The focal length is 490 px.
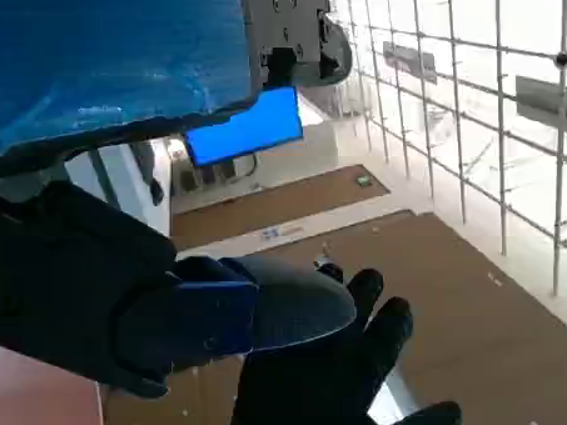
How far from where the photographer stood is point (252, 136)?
1490 millimetres

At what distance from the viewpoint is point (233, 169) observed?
5.412 m

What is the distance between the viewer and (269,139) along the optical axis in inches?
59.28

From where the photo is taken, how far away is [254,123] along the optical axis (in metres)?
1.471

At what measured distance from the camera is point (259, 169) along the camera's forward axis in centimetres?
541.1
